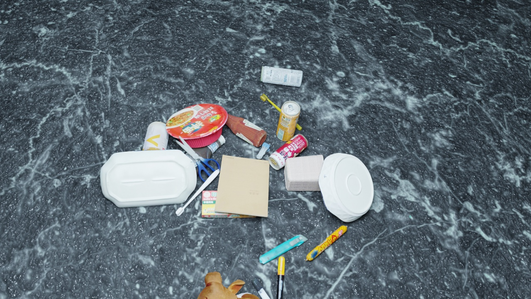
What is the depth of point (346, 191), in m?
1.085
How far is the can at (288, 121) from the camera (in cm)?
120.2
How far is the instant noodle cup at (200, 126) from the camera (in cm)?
118.3
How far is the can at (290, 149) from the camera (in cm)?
119.9
